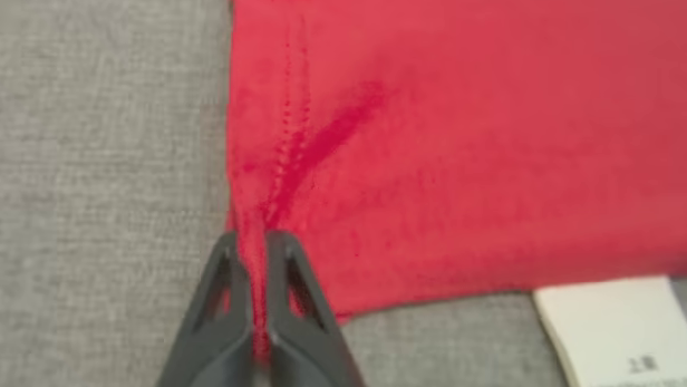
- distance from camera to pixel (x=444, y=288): 0.104 metres
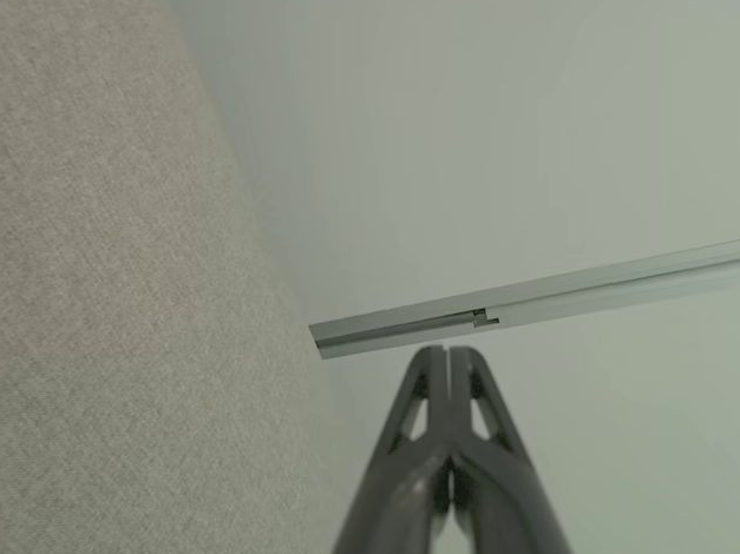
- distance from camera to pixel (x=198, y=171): 0.327 metres
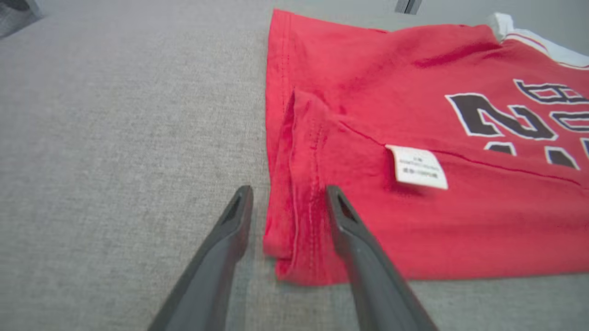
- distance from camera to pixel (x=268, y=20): 0.243 metres
